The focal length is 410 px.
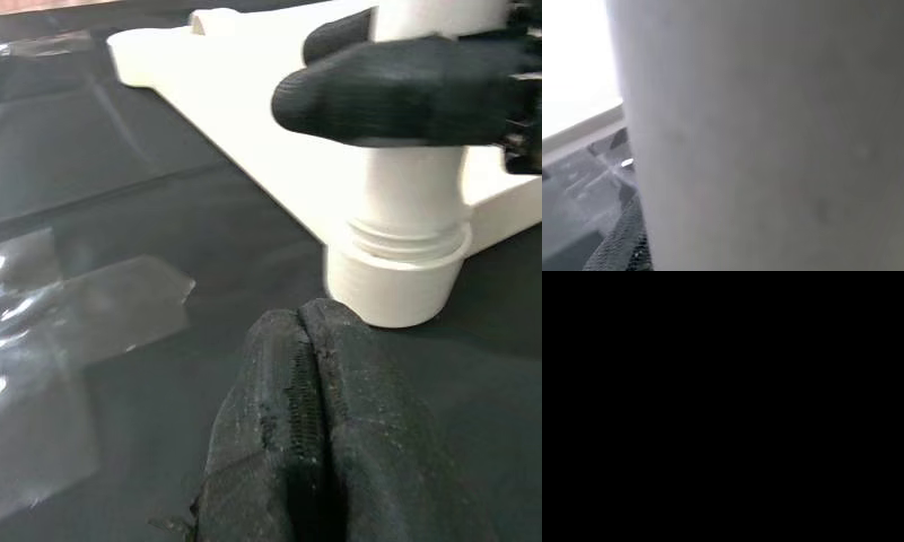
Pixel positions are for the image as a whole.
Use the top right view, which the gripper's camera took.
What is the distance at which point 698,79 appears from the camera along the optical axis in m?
0.045

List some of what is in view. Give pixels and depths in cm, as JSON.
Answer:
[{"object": "leg", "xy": [816, 123], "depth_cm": 4.3}]

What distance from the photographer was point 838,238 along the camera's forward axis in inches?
1.97

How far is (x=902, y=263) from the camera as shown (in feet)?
0.172

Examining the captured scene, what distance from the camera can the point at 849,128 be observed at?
4.3cm

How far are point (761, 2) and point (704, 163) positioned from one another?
2.0 centimetres

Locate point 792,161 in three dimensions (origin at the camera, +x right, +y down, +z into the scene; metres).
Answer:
(0.008, 0.003, 0.046)

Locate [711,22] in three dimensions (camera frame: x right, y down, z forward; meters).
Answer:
(-0.001, -0.012, 0.042)

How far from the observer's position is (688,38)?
43 millimetres

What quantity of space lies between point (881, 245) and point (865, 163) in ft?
0.042

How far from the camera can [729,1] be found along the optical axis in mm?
40

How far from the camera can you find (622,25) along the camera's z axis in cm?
4.8

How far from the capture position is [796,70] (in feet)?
0.136

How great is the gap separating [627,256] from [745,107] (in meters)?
0.035

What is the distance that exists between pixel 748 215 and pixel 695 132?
0.040 ft
